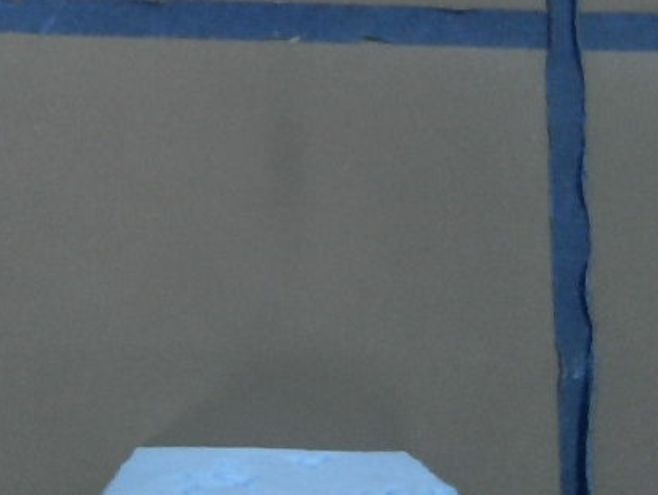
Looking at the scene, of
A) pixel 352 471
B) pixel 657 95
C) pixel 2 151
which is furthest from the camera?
pixel 657 95

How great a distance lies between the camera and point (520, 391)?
17.8cm

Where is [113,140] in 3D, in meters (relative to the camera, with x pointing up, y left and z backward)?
(0.025, 0.051, -0.172)

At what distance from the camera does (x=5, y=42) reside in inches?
6.75

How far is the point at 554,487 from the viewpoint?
0.581 ft

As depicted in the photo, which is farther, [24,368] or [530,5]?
[530,5]

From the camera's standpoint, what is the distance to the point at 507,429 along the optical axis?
0.581 ft

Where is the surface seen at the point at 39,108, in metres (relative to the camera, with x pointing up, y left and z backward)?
(0.033, 0.068, -0.171)

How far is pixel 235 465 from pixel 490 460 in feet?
0.203

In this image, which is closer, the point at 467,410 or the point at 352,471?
the point at 352,471

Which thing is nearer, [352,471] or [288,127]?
[352,471]

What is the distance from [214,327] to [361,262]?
38mm

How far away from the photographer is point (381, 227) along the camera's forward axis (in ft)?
0.584

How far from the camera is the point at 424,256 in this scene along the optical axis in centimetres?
17.9

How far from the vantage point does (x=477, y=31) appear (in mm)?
185

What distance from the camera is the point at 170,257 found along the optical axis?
17.1 centimetres

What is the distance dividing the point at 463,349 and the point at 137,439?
0.078 m

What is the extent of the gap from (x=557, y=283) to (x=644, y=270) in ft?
0.069

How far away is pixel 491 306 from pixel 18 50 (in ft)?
0.418

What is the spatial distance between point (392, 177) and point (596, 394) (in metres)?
0.069

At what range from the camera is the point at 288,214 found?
176 mm

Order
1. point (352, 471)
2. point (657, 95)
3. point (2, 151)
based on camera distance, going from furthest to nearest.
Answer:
point (657, 95)
point (2, 151)
point (352, 471)

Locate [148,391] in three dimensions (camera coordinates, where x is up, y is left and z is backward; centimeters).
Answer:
(-3.3, 4.1, -16.8)
